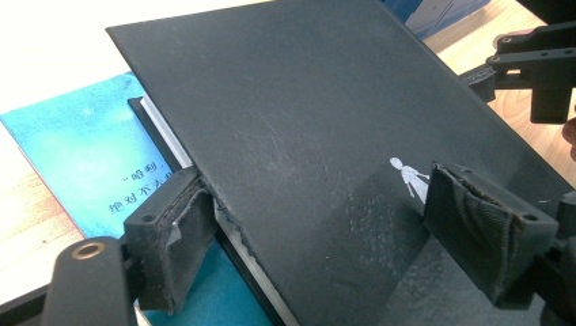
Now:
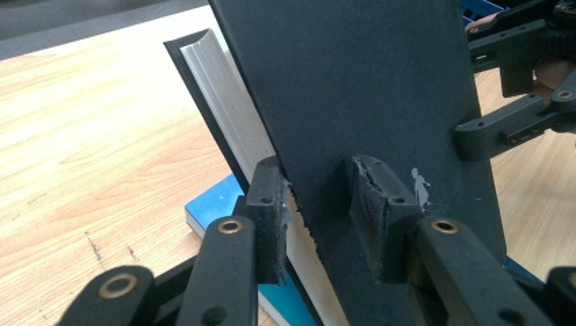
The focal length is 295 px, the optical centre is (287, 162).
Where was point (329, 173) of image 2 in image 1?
moved
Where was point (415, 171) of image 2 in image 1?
moved
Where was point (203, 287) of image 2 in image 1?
on the gripper
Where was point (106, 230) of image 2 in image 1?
out of view
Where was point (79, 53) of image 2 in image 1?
out of view
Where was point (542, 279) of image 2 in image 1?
hidden
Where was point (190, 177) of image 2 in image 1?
[61, 79]
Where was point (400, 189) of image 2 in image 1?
on the gripper
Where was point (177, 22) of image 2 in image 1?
out of view
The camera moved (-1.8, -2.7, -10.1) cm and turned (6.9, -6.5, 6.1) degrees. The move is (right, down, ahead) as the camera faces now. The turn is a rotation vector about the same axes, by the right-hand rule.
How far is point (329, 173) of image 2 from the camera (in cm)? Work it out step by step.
Match in image 1: it moved, so can't triangulate
Estimated depth ≈ 9.7 cm
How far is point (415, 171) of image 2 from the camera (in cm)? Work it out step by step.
Match in image 1: it moved, so can't triangulate
Estimated depth ≈ 13.0 cm
